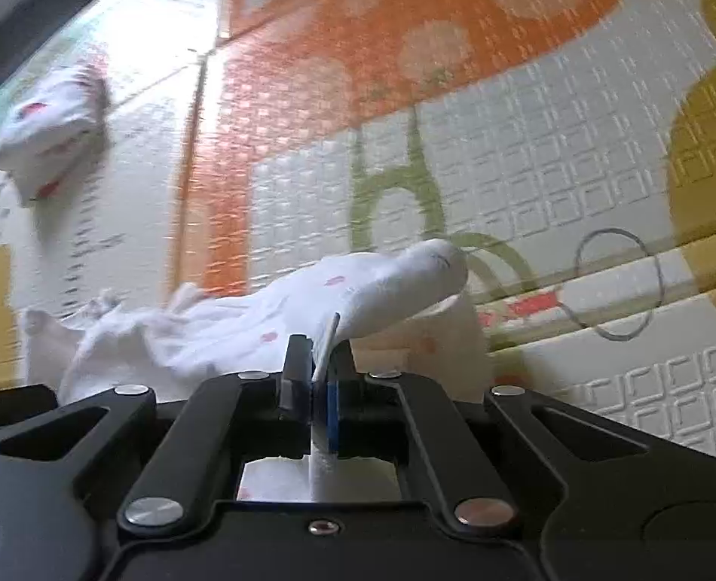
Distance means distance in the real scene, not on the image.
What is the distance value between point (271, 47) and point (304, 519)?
0.411 m

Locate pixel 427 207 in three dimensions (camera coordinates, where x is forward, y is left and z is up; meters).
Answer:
(0.290, -0.036, 0.043)

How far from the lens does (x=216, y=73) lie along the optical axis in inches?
16.81

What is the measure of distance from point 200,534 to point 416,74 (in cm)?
31.8

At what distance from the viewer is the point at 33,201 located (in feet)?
1.609

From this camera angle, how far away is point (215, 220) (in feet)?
1.183

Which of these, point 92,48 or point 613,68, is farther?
point 92,48

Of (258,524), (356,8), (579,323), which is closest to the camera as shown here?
(258,524)

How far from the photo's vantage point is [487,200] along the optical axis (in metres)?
0.274

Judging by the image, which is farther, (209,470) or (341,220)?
(341,220)

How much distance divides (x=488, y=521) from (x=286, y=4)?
18.60 inches

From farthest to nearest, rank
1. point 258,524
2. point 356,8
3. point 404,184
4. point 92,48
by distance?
point 92,48 > point 356,8 > point 404,184 > point 258,524

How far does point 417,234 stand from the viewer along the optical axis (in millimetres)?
287

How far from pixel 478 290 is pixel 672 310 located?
9.1cm

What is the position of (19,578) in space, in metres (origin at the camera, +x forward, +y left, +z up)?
(0.042, 0.032, -0.029)

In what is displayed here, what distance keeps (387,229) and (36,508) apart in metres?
0.256

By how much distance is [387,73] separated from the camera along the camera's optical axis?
1.102 feet

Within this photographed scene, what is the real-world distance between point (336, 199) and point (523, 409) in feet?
0.814

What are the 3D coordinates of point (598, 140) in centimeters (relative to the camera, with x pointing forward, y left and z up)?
(25.5, -12.1, 7.1)

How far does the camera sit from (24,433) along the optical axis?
0.227 feet

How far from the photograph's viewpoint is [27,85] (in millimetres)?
725

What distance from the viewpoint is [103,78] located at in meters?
0.561

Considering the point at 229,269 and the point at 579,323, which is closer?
the point at 579,323
